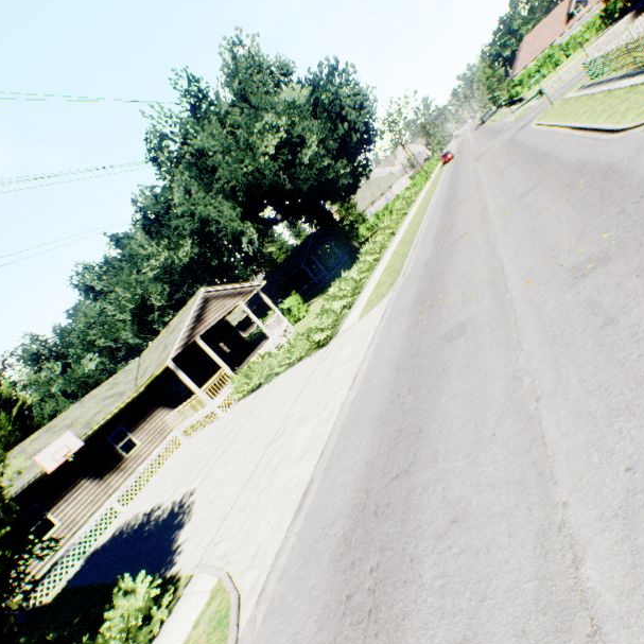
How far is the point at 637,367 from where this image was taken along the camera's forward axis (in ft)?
13.7

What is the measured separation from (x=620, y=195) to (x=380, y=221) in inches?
1875

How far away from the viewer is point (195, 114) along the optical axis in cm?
3217

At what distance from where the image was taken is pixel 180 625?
6.43 m

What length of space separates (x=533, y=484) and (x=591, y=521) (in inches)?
26.9

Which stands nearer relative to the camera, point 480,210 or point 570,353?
point 570,353

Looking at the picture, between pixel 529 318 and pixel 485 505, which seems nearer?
pixel 485 505

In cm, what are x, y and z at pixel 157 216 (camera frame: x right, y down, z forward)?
(-2560, -1637, 5209)

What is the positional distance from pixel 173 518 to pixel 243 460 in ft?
11.1

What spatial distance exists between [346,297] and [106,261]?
5133cm

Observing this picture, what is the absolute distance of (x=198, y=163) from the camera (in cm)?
2703

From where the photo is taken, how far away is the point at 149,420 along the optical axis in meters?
21.4

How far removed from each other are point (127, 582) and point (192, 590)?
140 cm

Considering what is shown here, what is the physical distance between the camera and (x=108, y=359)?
211 feet

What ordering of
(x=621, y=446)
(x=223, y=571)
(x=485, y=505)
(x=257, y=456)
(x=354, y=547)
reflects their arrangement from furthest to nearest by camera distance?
(x=257, y=456)
(x=223, y=571)
(x=354, y=547)
(x=485, y=505)
(x=621, y=446)

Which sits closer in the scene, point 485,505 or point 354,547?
point 485,505

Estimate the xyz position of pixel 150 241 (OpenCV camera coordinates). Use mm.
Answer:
(-25956, -12205, 50585)

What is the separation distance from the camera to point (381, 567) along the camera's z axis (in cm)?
449

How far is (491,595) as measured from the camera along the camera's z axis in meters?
3.37

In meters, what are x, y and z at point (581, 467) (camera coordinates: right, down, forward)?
(2.80, 1.56, 3.73)

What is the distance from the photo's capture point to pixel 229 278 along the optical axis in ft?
166

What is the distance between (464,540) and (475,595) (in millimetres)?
580

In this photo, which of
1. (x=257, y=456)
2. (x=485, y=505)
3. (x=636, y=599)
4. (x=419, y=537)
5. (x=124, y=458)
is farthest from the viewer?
(x=124, y=458)
